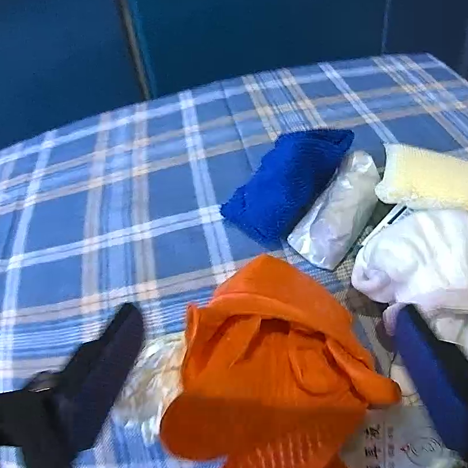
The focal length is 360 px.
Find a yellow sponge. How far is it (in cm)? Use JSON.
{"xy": [419, 178], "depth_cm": 19.1}
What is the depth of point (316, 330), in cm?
12.8
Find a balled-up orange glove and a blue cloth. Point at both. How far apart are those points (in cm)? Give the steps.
Balled-up orange glove: at (278, 379), depth ≈ 11.0 cm
Blue cloth: at (291, 176), depth ≈ 19.0 cm
Offset across the image ≈ 7.5 cm
Depth offset = 19.0 - 11.0 = 8.0 cm
Distance = √(offset across the image² + depth offset²) = √(7.5² + 8.0²) = 11.0 cm
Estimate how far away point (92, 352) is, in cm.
7.9
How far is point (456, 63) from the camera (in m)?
0.795
